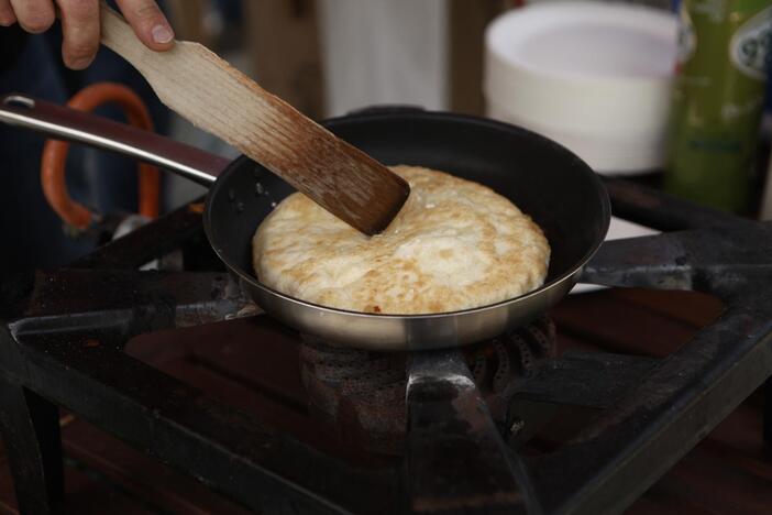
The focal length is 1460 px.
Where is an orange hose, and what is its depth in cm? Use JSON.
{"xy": [63, 146], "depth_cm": 105.1}
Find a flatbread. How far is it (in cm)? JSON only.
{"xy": [408, 254], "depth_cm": 85.4}
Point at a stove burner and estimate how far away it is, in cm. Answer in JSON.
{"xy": [384, 381], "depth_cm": 84.3}
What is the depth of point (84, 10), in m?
0.820
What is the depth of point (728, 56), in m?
1.081
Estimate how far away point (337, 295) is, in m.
0.835
